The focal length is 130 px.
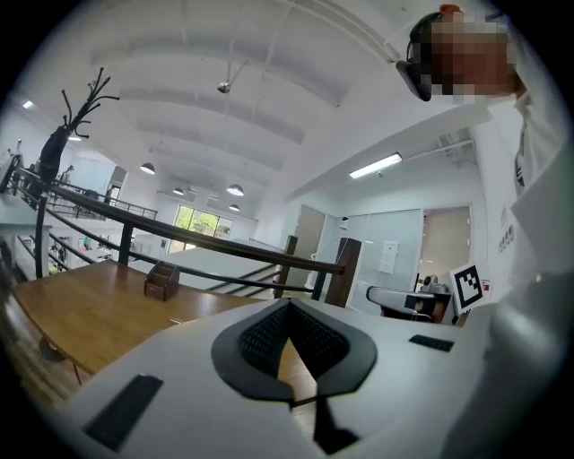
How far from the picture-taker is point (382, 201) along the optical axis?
2762 mm

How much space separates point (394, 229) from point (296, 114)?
10.593 ft

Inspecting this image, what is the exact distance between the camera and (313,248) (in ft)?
12.905

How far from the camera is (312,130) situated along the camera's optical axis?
260.5cm

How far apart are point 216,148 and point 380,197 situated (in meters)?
4.967

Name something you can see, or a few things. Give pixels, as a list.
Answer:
- dark small box [160,279]

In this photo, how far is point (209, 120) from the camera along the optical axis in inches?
107.56

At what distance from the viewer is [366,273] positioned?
112.66 inches

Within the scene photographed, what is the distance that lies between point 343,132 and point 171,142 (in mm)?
5487

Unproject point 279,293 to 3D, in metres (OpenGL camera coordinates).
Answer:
(-0.123, -1.150, -2.340)

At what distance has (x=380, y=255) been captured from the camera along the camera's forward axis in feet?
8.629

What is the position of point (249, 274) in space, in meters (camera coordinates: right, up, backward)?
(-0.624, -0.757, -2.224)

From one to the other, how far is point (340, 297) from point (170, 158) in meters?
7.390

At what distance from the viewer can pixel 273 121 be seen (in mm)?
2694

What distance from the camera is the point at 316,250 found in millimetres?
3970

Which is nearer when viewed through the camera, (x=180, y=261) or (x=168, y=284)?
(x=168, y=284)

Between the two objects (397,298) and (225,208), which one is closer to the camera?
(397,298)

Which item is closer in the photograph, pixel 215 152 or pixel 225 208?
pixel 215 152
